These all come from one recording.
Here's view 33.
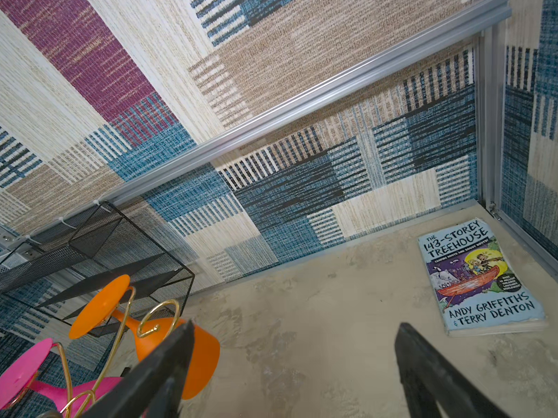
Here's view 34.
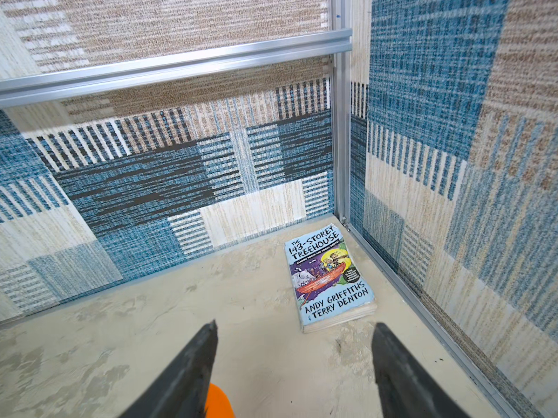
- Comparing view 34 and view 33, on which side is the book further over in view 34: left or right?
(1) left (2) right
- (1) left
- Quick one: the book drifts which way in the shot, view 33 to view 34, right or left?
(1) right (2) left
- (2) left
